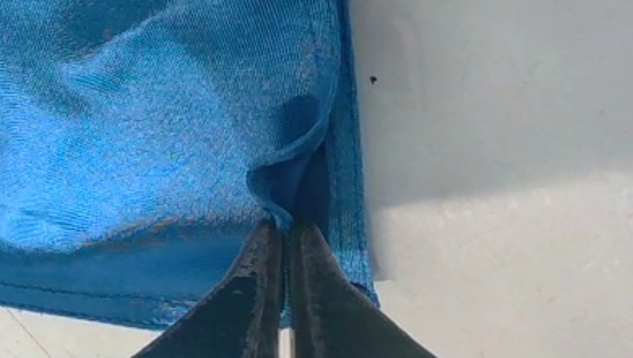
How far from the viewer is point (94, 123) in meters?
0.152

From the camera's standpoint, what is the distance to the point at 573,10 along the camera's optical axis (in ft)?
0.356

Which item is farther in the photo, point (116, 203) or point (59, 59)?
point (116, 203)

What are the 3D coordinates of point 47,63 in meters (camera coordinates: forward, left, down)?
(0.146, 0.057, -0.025)

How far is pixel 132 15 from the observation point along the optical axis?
13.2cm

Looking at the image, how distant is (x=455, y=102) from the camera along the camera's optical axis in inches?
4.92

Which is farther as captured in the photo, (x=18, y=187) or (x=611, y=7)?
(x=18, y=187)

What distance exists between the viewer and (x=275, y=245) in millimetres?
125

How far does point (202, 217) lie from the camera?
159 mm

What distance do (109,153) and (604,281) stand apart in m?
0.108

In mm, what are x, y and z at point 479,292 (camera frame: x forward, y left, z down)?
(151, -35, 24)

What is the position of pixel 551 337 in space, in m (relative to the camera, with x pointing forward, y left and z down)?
(0.153, -0.050, 0.034)

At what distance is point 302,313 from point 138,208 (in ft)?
0.267

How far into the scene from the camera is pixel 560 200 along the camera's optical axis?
0.131 meters

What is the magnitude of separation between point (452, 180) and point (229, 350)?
0.068 meters

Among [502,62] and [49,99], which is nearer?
[502,62]

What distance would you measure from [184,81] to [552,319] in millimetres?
91

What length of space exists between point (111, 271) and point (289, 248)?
77 mm

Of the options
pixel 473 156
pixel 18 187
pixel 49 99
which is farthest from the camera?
pixel 18 187

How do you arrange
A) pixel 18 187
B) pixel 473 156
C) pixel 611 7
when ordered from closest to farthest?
pixel 611 7, pixel 473 156, pixel 18 187

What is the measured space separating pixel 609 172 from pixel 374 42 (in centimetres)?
4.7

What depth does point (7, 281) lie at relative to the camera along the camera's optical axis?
0.664ft

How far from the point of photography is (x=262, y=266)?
0.113 m
